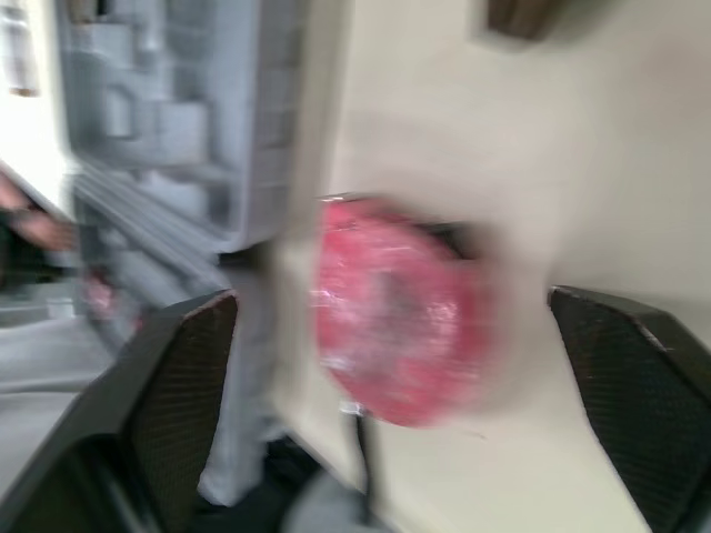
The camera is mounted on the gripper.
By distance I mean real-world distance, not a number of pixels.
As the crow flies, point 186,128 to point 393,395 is 5.8 inches.
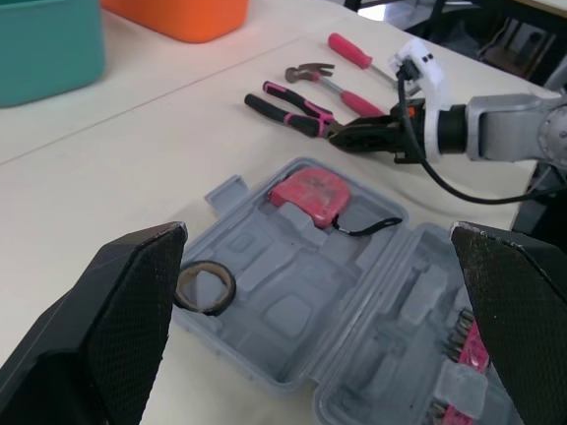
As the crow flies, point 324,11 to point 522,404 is 30.8 inches.
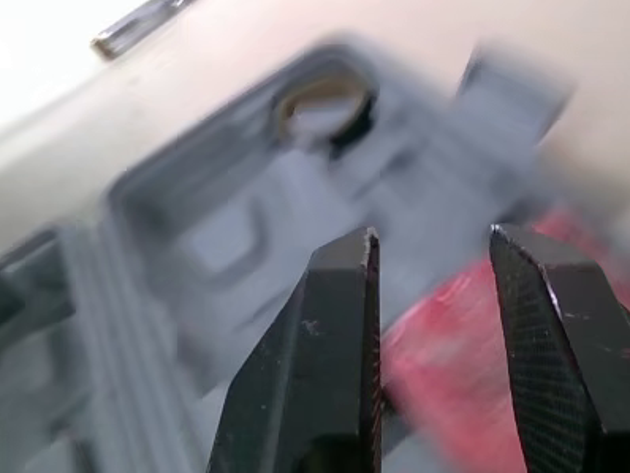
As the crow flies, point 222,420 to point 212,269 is 6.2 inches.
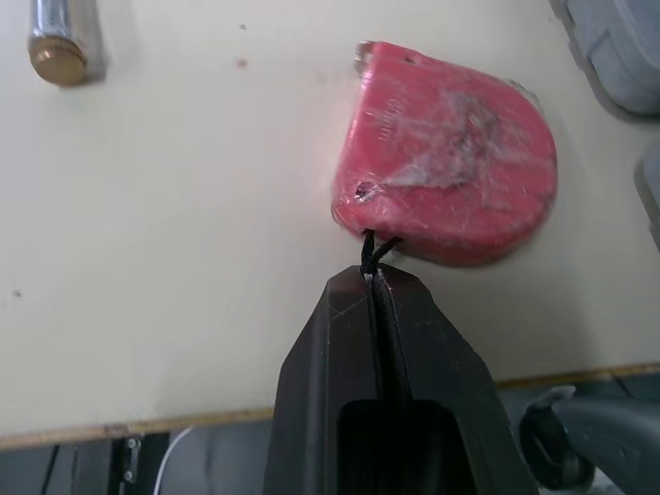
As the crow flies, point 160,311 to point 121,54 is 3.3 inches.
